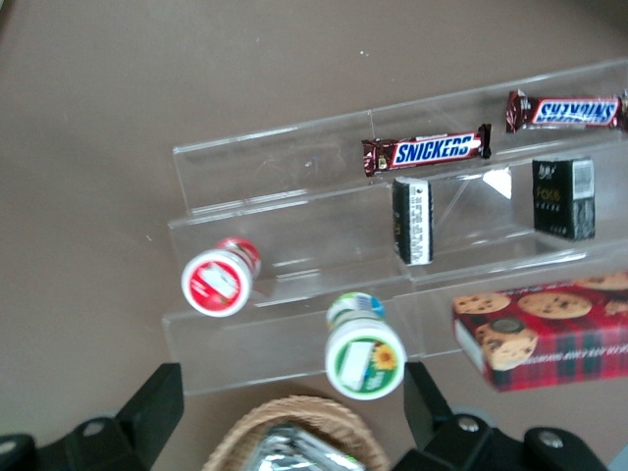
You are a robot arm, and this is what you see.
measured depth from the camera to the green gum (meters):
0.258
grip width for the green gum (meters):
0.052
